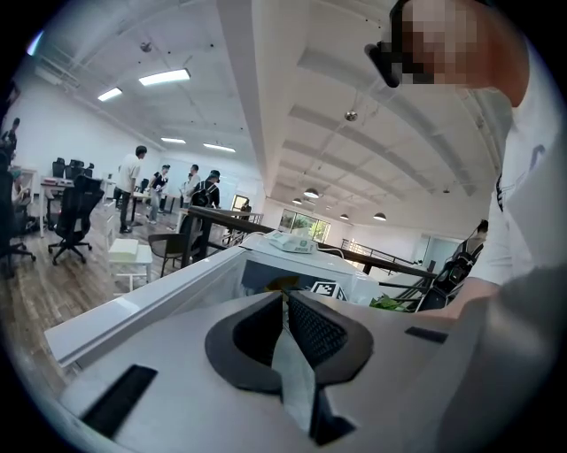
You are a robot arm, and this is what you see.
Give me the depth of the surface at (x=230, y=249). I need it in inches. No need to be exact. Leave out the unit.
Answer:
12
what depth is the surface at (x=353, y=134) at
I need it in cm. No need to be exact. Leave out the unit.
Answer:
290
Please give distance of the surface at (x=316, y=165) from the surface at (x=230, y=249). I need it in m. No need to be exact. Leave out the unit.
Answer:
5.65
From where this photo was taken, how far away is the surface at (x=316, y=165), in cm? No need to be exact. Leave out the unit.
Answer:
515
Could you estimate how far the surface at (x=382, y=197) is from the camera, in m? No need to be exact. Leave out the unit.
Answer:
5.57
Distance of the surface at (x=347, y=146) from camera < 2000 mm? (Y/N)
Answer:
N
